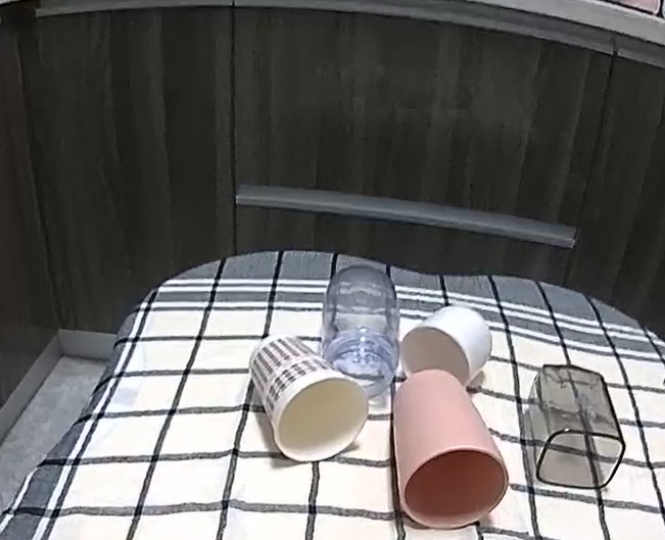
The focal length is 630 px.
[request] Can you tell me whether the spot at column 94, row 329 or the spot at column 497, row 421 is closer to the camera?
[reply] The spot at column 497, row 421
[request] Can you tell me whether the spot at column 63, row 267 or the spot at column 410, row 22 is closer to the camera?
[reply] The spot at column 410, row 22
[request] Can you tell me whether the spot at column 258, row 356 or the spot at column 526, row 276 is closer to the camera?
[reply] The spot at column 258, row 356
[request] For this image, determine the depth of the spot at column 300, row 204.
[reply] 1.066 m
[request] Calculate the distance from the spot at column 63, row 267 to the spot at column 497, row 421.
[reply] 0.945 m
